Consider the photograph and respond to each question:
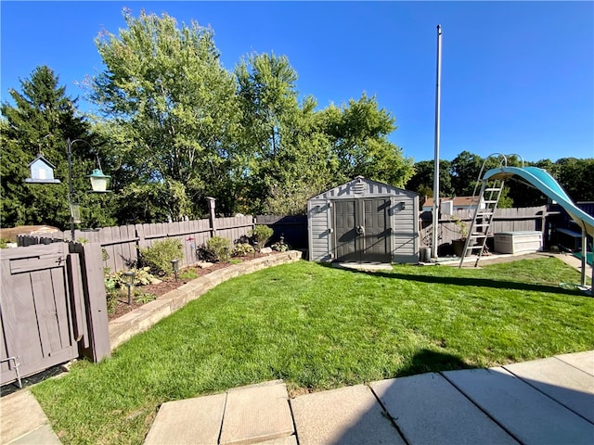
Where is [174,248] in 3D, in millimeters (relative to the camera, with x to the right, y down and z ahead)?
(-2794, 606, 6090)

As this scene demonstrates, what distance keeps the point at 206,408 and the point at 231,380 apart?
1.19ft

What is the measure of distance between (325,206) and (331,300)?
14.0 ft

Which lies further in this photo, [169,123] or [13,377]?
[169,123]

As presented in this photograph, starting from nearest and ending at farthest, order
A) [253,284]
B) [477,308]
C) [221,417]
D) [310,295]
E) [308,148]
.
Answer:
[221,417]
[477,308]
[310,295]
[253,284]
[308,148]

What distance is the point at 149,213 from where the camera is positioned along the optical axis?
16469 millimetres

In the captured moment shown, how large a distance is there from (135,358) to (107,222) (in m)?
15.6

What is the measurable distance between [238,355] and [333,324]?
135 cm

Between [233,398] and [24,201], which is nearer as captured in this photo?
[233,398]

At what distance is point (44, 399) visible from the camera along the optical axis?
228 cm

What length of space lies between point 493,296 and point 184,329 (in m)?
5.04

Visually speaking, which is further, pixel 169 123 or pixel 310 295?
pixel 169 123

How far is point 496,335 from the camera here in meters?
3.16

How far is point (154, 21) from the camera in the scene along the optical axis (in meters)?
14.7

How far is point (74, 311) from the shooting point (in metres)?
2.79

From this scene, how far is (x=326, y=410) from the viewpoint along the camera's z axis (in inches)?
80.8

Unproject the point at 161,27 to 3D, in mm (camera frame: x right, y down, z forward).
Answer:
(-7492, -10838, 14758)

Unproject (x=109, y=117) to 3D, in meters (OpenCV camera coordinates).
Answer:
(-10.29, -5.77, 14.57)

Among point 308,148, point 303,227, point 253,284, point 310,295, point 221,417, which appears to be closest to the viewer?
point 221,417

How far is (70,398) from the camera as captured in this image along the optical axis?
2303mm

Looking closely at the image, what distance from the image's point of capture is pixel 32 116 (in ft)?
54.2

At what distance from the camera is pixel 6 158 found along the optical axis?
14719 mm

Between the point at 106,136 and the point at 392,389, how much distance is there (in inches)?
673
